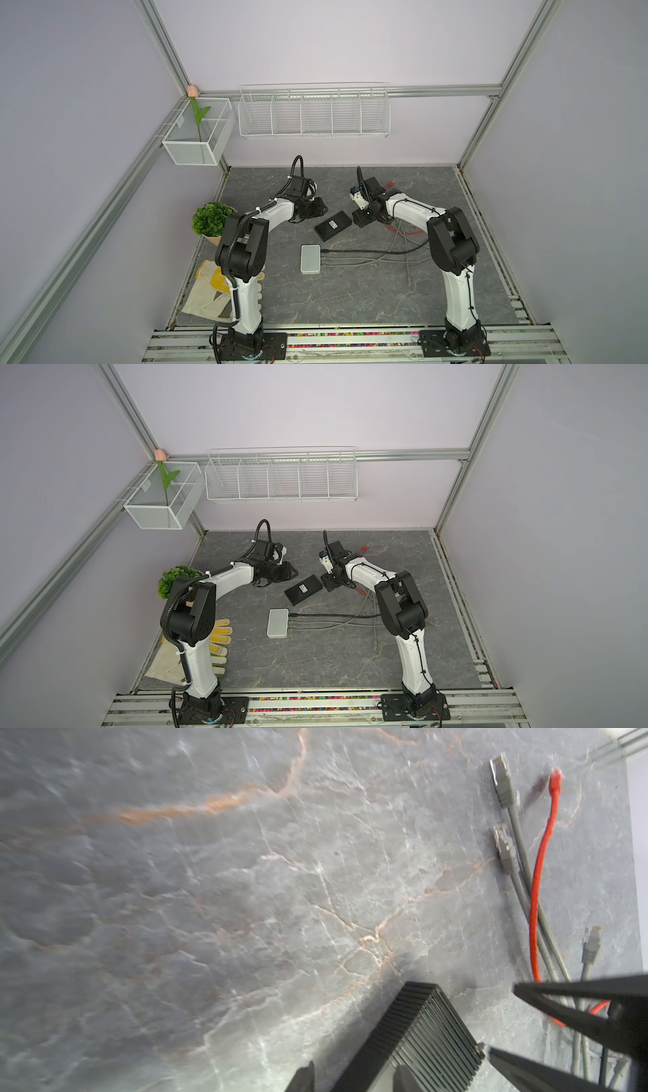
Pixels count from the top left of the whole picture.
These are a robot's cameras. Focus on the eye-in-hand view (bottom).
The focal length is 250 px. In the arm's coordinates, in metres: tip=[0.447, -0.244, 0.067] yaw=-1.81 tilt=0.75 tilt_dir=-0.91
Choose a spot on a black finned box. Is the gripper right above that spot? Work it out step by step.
Black finned box: pixel (425, 1024)
Where the gripper would land: (302, 1049)
Offset right in the picture: about 0.063 m
Offset up in the picture: about 0.009 m
Picture right, in the arm's axes = (cos(yaw), sin(yaw)) = (cos(-1.81), sin(-1.81)) = (-0.237, -0.972)
Picture up, in the arm's axes = (-sin(yaw), cos(yaw)) = (0.972, -0.237)
Move = offset right * picture right + offset up * picture up = 0.063 * (-0.237, -0.972) + 0.009 * (0.972, -0.237) = (-0.006, -0.063) m
New position = tip + move = (0.447, -0.244) + (-0.006, -0.063) = (0.441, -0.307) m
Length of the move = sqrt((-0.006)^2 + (-0.063)^2) = 0.063 m
Lined up (within 0.02 m)? 0.063 >= 0.02, so no
